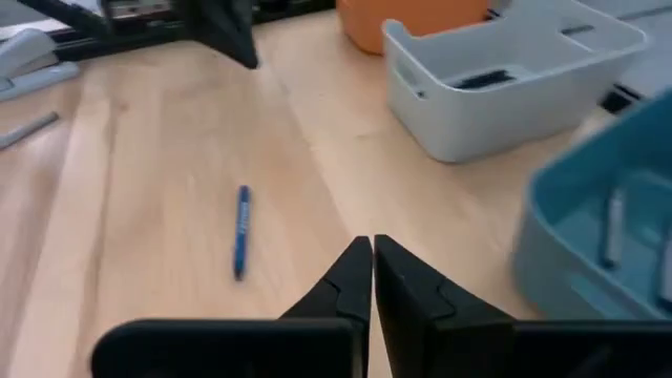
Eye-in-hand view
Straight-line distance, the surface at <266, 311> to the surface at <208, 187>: 132 mm.
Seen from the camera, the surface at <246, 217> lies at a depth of 279 mm.
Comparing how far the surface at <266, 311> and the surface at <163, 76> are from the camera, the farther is the surface at <163, 76>.
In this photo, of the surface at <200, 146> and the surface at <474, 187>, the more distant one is the surface at <200, 146>.
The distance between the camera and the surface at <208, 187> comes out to 305 mm.
